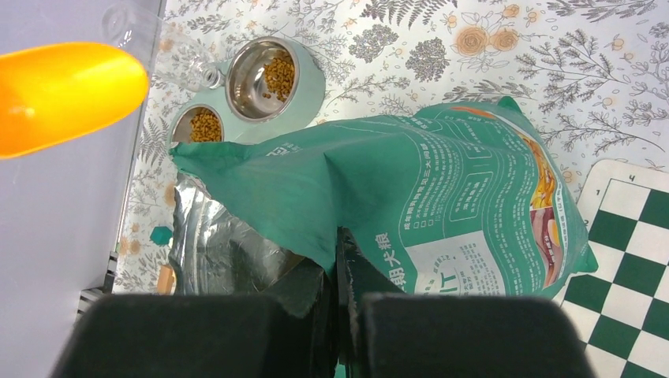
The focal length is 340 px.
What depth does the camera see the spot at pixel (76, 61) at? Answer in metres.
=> 0.227 m.
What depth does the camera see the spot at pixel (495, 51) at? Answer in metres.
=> 0.442 m.
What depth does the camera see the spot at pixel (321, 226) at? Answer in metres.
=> 0.114 m.
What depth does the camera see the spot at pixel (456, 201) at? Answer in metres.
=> 0.175 m.
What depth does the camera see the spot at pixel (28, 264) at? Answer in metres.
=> 0.632 m.
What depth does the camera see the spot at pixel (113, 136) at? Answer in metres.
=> 0.730 m.
